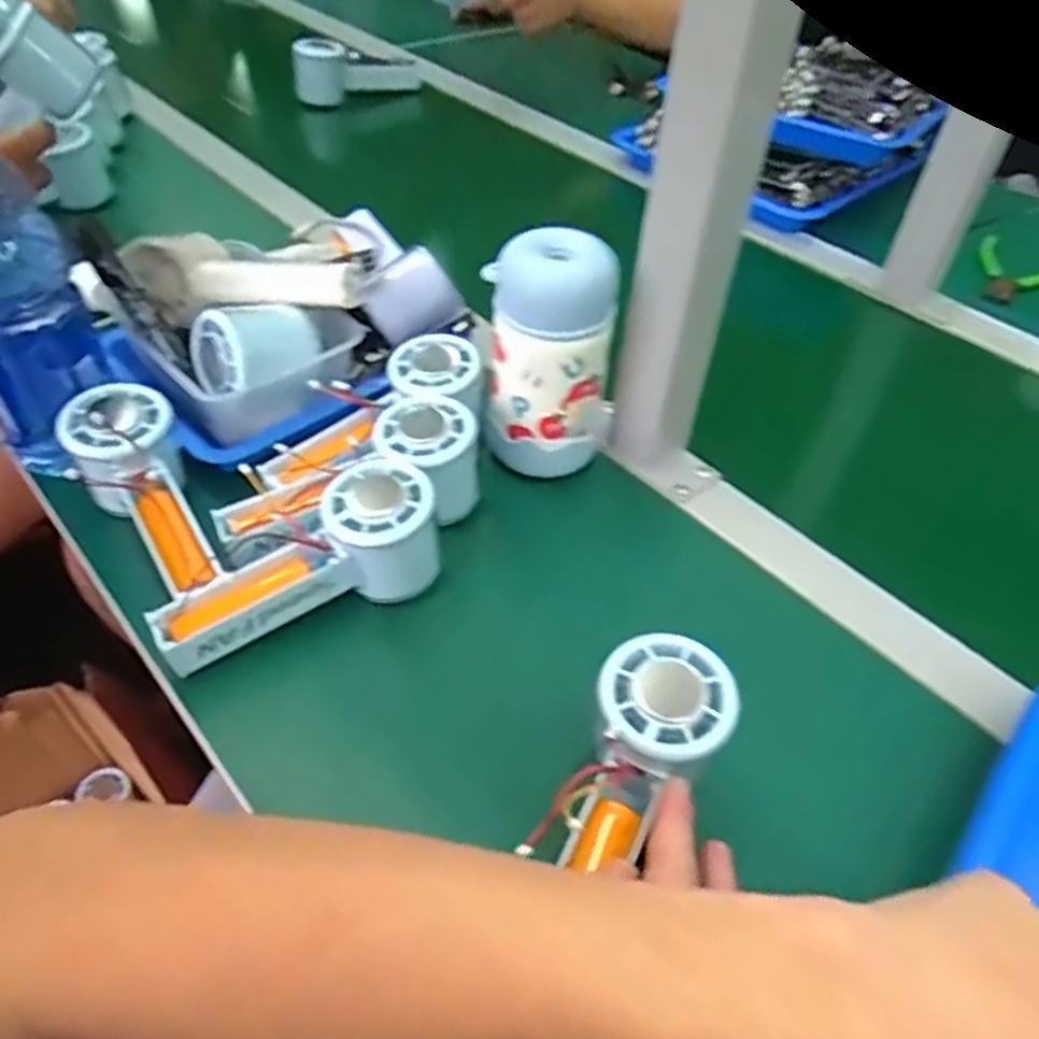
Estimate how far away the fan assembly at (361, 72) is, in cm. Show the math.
Opposite edges: (293, 74), (420, 74)
True size ≈ 15.8 cm
Size in the image = 420 - 293 = 127 px
Focal length ≈ 790 px
Distance = focal length × true size / size in the image = 790 × 15.8 / 127 = 98.3 cm
